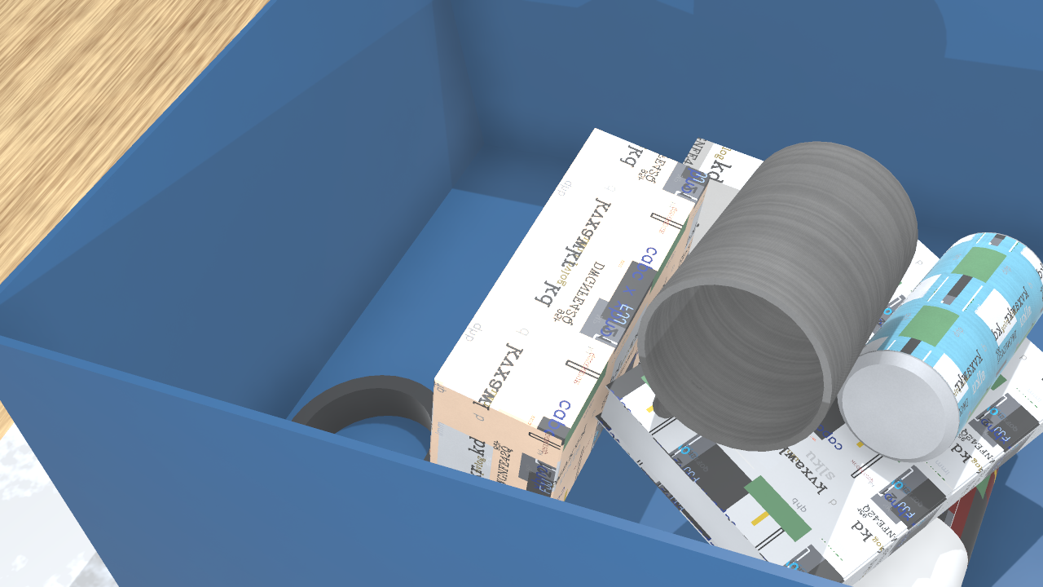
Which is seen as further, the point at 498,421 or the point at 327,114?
the point at 327,114

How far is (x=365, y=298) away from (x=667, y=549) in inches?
17.55

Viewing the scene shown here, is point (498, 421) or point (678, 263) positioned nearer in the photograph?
point (498, 421)

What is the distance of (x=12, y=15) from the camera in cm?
246.8

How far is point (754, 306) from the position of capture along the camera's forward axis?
2.049ft

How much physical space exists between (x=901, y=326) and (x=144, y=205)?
353mm

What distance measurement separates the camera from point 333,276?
851 mm

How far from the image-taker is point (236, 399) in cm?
78.9

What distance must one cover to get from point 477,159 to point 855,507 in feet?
1.45

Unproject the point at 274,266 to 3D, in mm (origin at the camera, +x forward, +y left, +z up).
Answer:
(795, 136, 15)

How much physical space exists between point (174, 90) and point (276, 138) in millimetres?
1526

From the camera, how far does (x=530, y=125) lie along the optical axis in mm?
954

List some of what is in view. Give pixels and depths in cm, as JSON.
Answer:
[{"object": "mug", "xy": [798, 258], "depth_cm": 53.5}]

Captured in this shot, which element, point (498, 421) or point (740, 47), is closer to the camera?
point (498, 421)

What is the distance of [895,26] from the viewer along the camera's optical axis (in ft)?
2.54

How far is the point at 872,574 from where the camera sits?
633mm

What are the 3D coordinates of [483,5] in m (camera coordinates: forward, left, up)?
(0.897, 0.023, 0.178)

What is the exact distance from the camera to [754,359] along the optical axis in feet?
1.97
